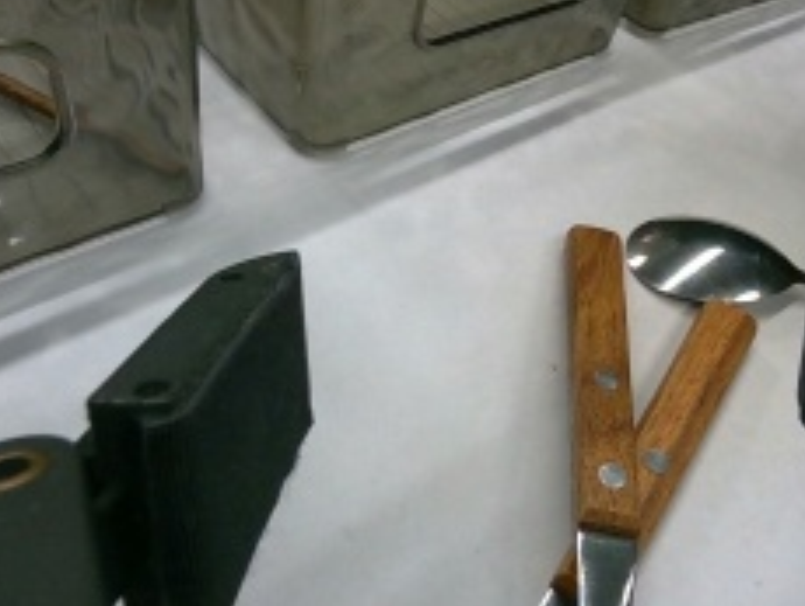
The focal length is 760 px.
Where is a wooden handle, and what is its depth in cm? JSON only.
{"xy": [607, 495], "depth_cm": 15.1}
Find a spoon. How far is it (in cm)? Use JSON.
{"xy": [701, 260], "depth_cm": 23.3}
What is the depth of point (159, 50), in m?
0.17
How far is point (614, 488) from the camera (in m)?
0.15
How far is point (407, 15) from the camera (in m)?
0.21
